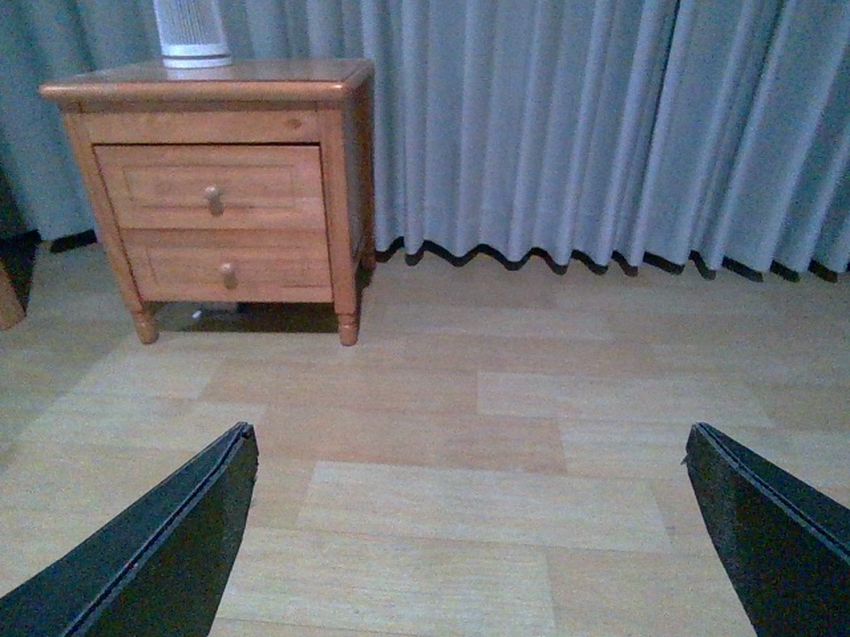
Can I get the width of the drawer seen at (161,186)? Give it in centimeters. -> 13.7
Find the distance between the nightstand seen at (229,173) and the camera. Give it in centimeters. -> 87.1
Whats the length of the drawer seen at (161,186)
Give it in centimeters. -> 36.8
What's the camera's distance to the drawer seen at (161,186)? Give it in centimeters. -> 88.2
